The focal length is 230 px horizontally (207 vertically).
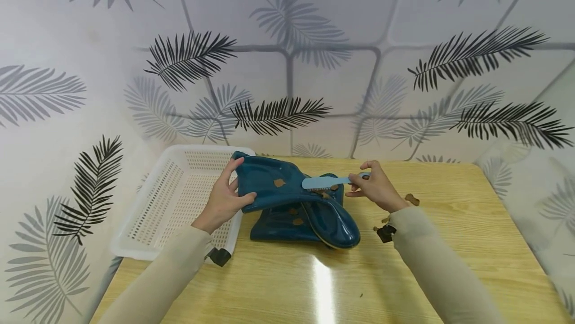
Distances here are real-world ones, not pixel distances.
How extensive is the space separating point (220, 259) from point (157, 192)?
0.322m

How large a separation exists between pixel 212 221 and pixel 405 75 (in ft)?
1.737

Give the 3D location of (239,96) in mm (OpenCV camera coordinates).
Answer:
(-120, -186, 587)

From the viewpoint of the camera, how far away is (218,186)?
0.428m

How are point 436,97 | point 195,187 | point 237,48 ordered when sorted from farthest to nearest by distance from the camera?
point 195,187 > point 436,97 > point 237,48

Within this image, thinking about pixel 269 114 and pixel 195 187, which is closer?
pixel 269 114

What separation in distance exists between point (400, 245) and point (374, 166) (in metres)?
0.180

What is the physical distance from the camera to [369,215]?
2.025ft

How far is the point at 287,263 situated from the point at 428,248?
0.316 meters

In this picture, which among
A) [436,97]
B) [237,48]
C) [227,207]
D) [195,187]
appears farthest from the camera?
[195,187]

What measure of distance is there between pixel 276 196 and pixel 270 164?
0.111 m

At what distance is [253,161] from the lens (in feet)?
1.774

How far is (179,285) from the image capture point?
0.361 metres

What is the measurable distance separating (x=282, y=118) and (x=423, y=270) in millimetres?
485

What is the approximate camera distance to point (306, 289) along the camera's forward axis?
1.703 feet

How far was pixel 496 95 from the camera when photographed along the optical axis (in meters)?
0.554

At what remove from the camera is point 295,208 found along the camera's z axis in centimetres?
64.1

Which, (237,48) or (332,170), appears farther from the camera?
(332,170)

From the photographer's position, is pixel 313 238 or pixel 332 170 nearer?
pixel 313 238

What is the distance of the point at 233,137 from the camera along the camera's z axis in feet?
2.344

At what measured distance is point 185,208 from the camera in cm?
67.1

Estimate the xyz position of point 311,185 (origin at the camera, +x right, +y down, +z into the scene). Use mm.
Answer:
(61, 62, 570)

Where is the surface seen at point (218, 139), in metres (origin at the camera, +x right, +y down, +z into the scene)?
(-0.212, -0.079, 0.727)
